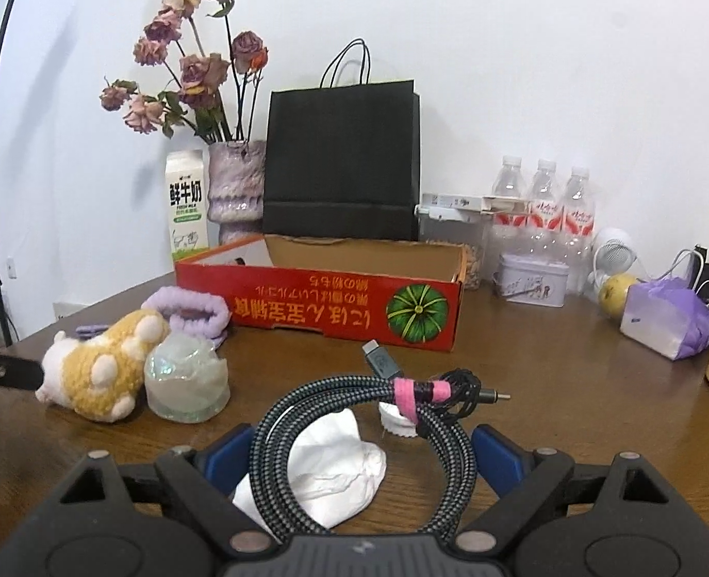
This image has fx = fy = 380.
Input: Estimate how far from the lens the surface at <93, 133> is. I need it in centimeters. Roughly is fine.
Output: 85 centimeters
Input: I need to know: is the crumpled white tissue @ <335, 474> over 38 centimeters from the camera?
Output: no
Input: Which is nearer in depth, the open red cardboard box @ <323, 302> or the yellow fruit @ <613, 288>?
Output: the open red cardboard box
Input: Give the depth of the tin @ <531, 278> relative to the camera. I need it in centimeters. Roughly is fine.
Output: 52 centimeters
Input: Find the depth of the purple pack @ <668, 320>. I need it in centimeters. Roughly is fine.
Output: 35 centimeters
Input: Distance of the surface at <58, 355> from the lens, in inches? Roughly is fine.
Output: 9 inches
